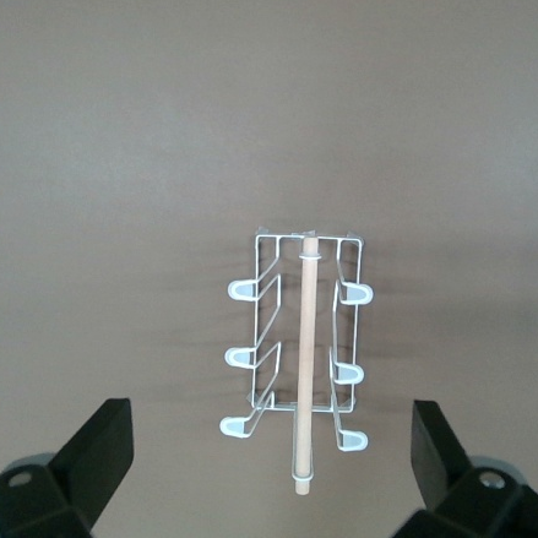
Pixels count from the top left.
- where's the wooden rod @ (310, 255) from the tool tip, lateral vertical and depth
a. 1 inch right; 1 inch down; 11 inches forward b. 1 inch right; 1 inch up; 11 inches forward
- b
